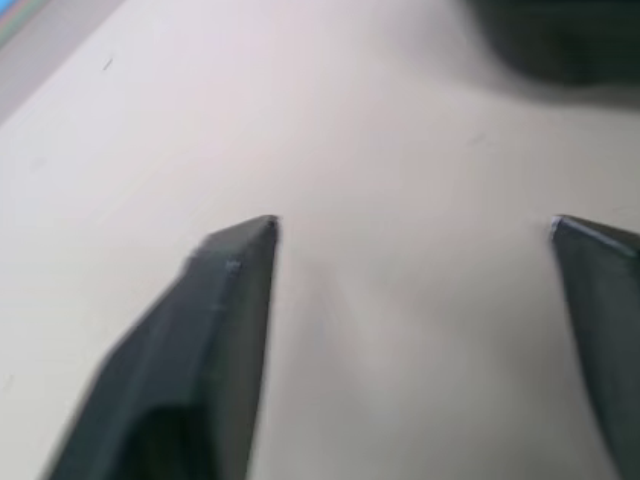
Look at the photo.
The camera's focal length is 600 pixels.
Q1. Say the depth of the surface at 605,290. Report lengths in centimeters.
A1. Close to 7.9 cm.

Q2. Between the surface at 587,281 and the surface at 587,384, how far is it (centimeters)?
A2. Approximately 1.5 cm.

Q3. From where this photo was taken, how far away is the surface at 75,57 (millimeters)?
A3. Depth: 257 mm.

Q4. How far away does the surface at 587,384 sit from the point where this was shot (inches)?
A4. About 3.1 in from the camera.

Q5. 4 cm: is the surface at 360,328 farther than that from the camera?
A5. yes

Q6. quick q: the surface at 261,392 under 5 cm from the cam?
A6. no

